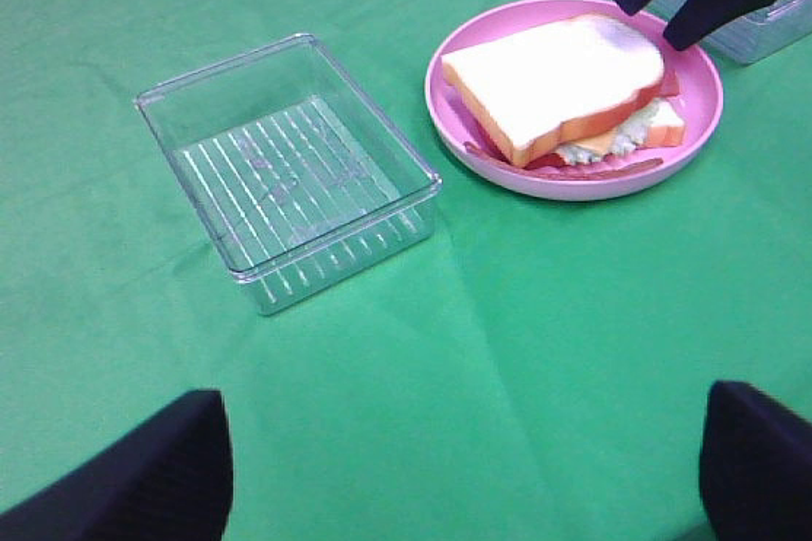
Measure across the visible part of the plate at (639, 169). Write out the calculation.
Real span ≈ 20.6 cm
Opposite edges: (426, 98), (722, 98)
Span in the image = 722 - 426 = 296 px
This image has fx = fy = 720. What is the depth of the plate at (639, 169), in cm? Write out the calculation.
Depth = focal length × real span / span in the image = 720 × 20.6 / 296 = 50.1 cm
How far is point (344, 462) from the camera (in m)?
0.370
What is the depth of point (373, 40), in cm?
60.5
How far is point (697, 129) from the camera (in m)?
0.497
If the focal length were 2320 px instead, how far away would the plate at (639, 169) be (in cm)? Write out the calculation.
Depth = focal length × real span / span in the image = 2320 × 20.6 / 296 = 161.5 cm
